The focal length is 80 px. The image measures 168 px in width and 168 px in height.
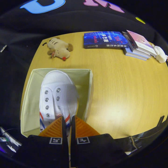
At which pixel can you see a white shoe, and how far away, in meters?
(58, 93), 0.140 meters

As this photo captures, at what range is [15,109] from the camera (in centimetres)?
51.3

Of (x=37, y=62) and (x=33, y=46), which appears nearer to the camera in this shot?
(x=37, y=62)

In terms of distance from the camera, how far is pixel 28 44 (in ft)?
1.915

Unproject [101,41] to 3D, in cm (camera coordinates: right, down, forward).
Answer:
(11.4, -27.7, 36.6)

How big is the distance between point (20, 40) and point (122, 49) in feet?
3.102

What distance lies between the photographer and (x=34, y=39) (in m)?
0.549

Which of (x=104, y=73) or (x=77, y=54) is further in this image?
(x=77, y=54)

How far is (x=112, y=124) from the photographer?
278 mm

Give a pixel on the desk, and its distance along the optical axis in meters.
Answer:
(127, 93), 0.312 meters

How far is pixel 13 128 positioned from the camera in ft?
1.065

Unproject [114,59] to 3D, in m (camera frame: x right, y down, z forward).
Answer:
(0.167, -0.149, 0.374)

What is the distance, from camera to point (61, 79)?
15.1 cm

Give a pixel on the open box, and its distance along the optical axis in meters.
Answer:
(29, 93), 0.212 meters

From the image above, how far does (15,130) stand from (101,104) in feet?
2.428

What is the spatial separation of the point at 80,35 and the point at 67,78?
0.531 meters

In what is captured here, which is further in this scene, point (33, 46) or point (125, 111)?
point (33, 46)

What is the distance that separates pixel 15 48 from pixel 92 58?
0.850m

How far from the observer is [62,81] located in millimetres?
149

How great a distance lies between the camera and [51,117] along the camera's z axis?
0.124 metres
